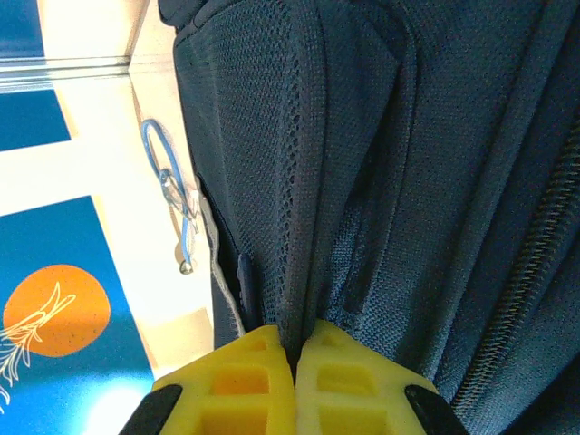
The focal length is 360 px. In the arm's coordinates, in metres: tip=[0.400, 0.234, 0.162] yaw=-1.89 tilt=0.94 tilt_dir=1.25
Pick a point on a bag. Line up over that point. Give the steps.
Bag: pixel (385, 145)
Where the gripper would land: (361, 306)
Offset right in the picture ≈ -0.007 m (as if seen from straight overhead; perspective puts the point's pixel right of the landing spot)
Offset up in the picture ≈ 0.046 m
Picture right, in the arm's axes = (cos(yaw), sin(yaw)) = (cos(-1.89), sin(-1.89)) = (-0.314, -0.949)
Picture up, in the arm's axes = (-sin(yaw), cos(yaw)) = (0.949, -0.314)
Move = offset right * picture right + offset up * picture up = -0.007 * (-0.314, -0.949) + 0.046 * (0.949, -0.314) = (0.046, -0.008) m
Target = tip + move = (0.400, 0.234) + (0.046, -0.008) = (0.446, 0.226) m
Distance to move = sqrt(0.046^2 + (-0.008)^2) = 0.047 m
Lined up to begin with (within 0.02 m)? 0.047 >= 0.02, so no
